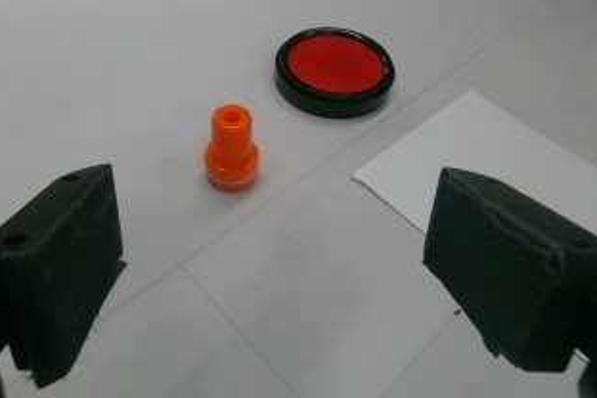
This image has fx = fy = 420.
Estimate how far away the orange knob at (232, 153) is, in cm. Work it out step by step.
Actual size ≈ 3.9 cm
Edges: (232, 106), (232, 192)
Size in pixels = 192 − 106 = 86 px
Distance from the camera = focal length × actual size ÷ size in pixels = 420 × 3.9 ÷ 86 = 19.0 cm
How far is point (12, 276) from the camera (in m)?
0.069
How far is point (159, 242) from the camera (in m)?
0.183
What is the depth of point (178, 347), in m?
0.158
